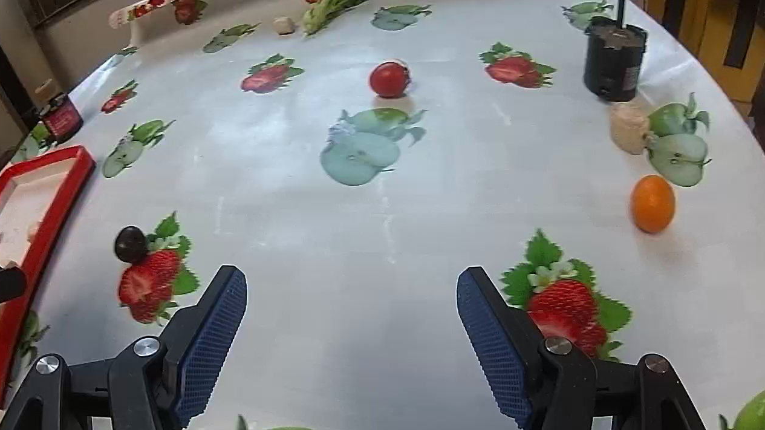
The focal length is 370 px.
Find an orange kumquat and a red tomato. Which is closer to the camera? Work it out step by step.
Orange kumquat: pixel (652, 204), depth ~ 17.1 cm
Red tomato: pixel (389, 78), depth ~ 31.8 cm
Compare the depths: 17.1 < 31.8
Closer to the camera: orange kumquat
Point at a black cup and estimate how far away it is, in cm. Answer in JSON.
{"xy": [614, 64], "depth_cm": 25.3}
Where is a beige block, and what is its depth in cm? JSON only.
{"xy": [628, 129], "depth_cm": 22.3}
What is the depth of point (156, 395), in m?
0.061
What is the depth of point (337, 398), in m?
0.162
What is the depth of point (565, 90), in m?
0.298
